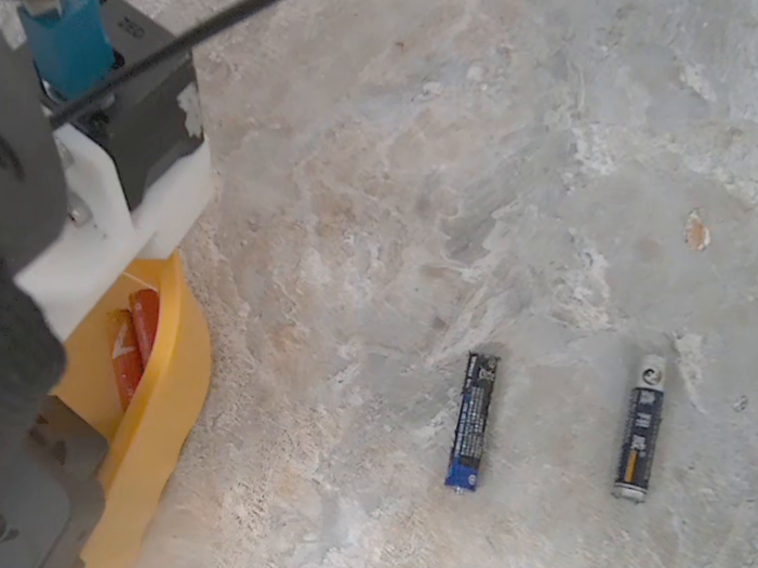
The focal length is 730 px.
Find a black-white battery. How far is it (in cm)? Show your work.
Location: (648, 397)
Endpoints: (628, 499), (657, 357)
Apparent span = sqrt((657 - 628)^2 + (499 - 357)^2) = 145 px
Actual span ≈ 4.2 cm
Depth = focal length * actual span / apparent span = 730 * 4.2 / 145 = 21.1 cm
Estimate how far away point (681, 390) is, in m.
0.23
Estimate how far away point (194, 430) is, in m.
0.26
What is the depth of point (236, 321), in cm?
27.0
